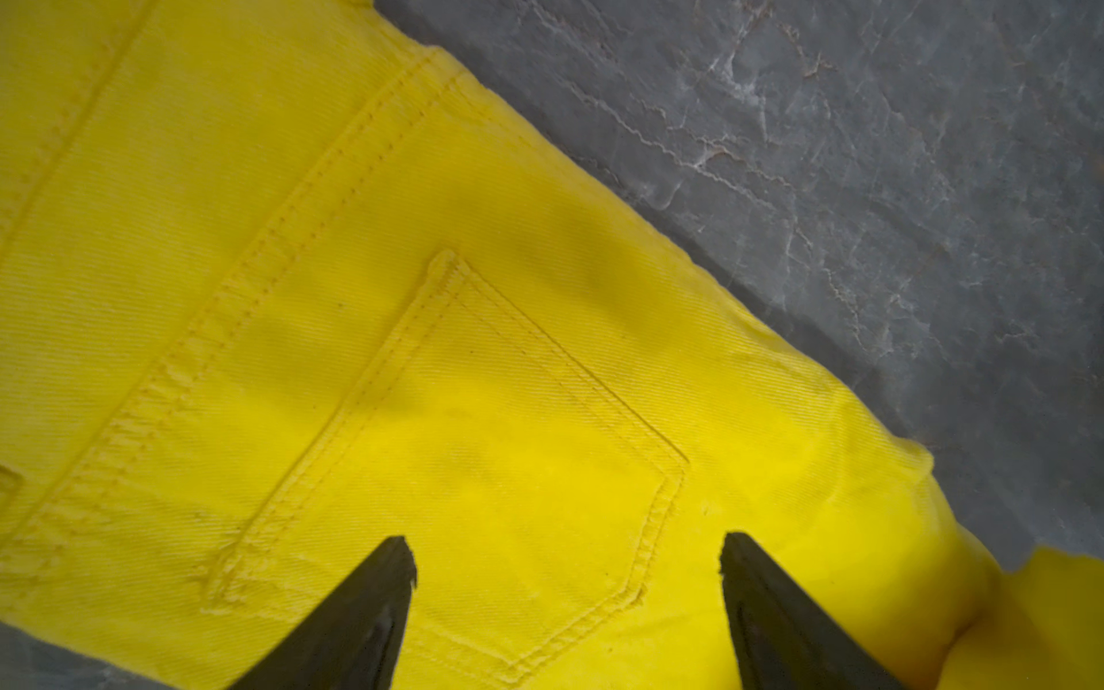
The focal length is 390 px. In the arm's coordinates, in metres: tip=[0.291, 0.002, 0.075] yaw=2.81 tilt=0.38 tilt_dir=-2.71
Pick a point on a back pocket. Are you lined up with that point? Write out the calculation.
Back pocket: at (478, 455)
Spot straight below the gripper: (517, 462)
Error right in the image ≈ -0.014 m
Error up in the image ≈ 0.004 m
Image right, in the arm's axes = (cos(yaw), sin(yaw)) = (cos(2.81), sin(2.81)) = (-0.946, 0.326)
Image up, in the arm's axes = (-sin(yaw), cos(yaw)) = (-0.326, -0.946)
Move = error right × image right + error up × image up = -0.014 × (-0.946, 0.326) + 0.004 × (-0.326, -0.946) = (0.012, -0.008) m
Target = tip + move = (0.291, 0.002) + (0.012, -0.008) = (0.303, -0.006) m
Distance to move = √(0.012² + (-0.008)²) = 0.014 m
Lined up (within 0.02 m)? 0.014 < 0.02, so yes
